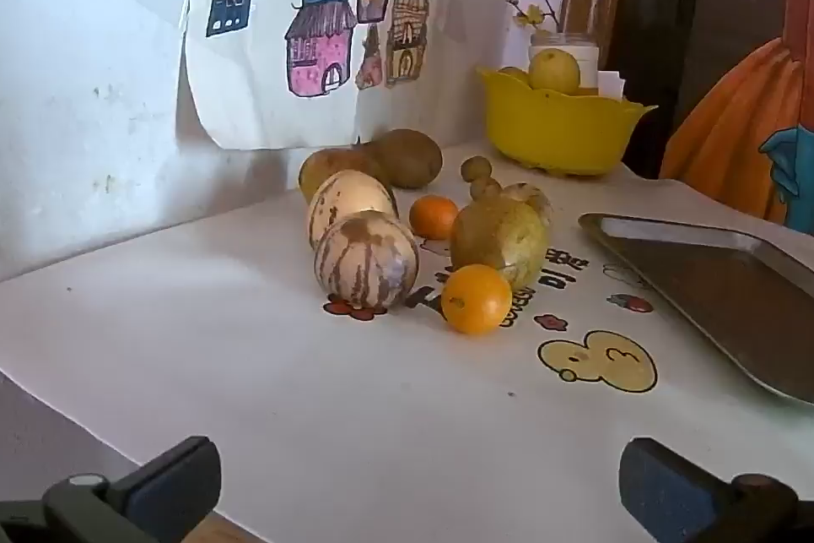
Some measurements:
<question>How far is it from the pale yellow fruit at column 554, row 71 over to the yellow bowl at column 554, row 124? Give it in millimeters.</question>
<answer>My estimate is 60 mm.</answer>
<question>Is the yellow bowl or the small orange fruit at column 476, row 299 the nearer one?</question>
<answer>The closer one is the small orange fruit.</answer>
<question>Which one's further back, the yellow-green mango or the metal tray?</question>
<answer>That's the metal tray.</answer>
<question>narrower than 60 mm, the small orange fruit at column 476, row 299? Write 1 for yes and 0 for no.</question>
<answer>1</answer>
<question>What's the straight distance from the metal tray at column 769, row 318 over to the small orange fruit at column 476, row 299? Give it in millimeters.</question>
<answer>Estimated: 242 mm.</answer>
